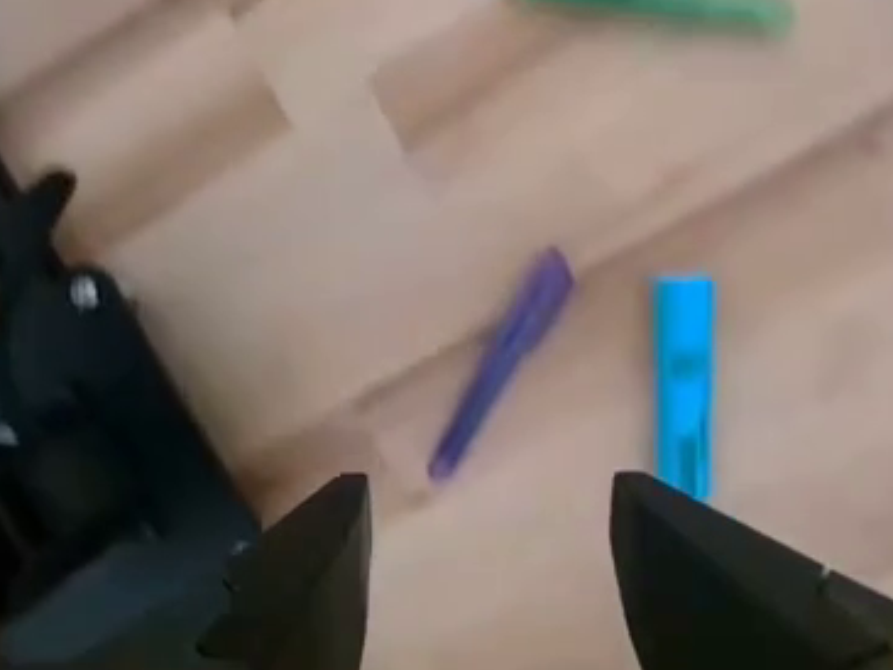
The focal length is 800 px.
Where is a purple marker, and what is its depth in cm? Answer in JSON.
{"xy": [546, 292], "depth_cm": 26.0}
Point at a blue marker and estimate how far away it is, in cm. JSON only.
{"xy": [681, 294], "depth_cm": 24.5}
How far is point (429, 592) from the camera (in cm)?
29.0
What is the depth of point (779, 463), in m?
0.263
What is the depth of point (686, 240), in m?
0.257
